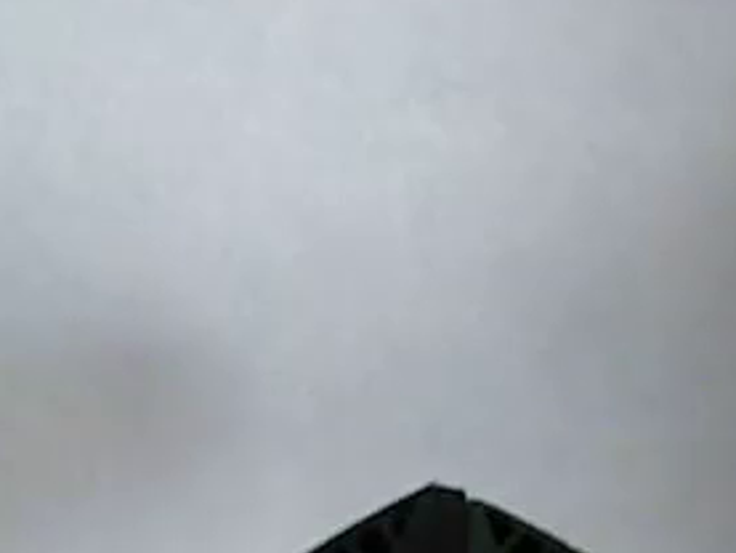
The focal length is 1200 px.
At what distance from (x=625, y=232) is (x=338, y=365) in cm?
4.9

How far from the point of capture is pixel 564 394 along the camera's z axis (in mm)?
180

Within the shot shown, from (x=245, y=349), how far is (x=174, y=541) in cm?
3.0

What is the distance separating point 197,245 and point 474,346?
4.4 centimetres

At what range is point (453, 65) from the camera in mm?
190

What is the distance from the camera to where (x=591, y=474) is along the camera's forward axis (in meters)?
0.178

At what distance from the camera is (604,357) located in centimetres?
18.1

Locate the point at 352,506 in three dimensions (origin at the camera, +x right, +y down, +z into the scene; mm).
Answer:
(-2, 34, 180)

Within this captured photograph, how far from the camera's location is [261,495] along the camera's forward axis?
18.1 cm

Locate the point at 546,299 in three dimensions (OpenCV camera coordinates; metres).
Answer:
(0.027, 0.003, 0.183)

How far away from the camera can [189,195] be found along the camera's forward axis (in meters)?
0.189

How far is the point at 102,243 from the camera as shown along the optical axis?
18.8 cm

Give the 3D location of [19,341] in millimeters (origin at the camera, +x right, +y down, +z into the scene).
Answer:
(-51, 10, 187)

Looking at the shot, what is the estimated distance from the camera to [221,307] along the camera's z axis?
0.186 meters

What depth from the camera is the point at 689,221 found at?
0.602 feet

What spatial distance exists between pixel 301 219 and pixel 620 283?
5.0cm

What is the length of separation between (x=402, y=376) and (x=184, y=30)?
0.063 m
